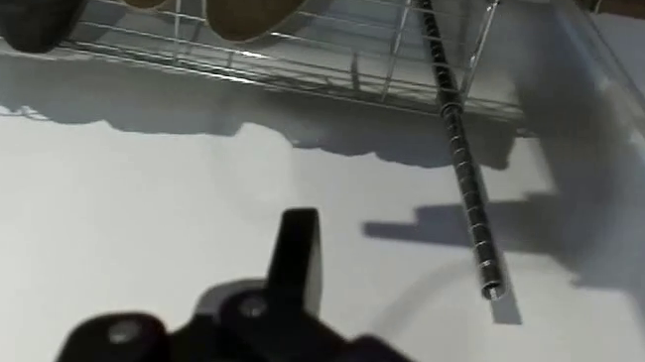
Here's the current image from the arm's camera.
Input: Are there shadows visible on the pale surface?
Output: Yes, shadows are visible.
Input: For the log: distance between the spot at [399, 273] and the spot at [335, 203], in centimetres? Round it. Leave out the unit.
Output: 11
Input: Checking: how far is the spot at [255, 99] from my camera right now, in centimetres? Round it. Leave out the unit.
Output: 88
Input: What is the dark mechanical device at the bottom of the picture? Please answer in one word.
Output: Gripper
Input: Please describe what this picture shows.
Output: A dark gripper is seen in front of a pale surface, near a wire rack with a ringed metal post and some rounded items on it.
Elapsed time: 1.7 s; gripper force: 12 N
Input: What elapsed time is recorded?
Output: The recorded elapsed time is 1.7 s.
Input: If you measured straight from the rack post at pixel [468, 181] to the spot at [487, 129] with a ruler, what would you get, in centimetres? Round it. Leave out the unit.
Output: 20
